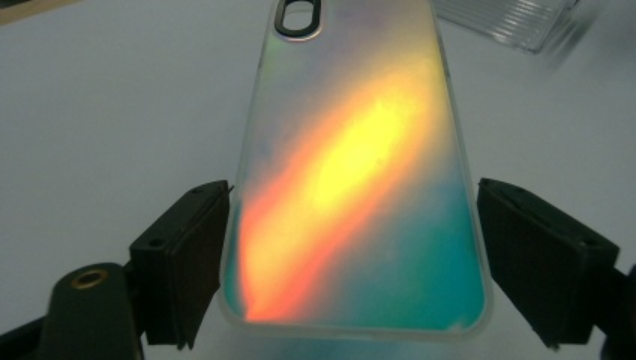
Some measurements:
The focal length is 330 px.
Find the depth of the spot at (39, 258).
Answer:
14.5cm
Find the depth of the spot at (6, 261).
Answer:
14.4cm
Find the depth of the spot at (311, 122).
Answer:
9.7cm
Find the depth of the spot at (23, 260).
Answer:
14.4cm
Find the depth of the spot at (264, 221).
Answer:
8.5cm
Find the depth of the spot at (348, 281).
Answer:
8.0cm
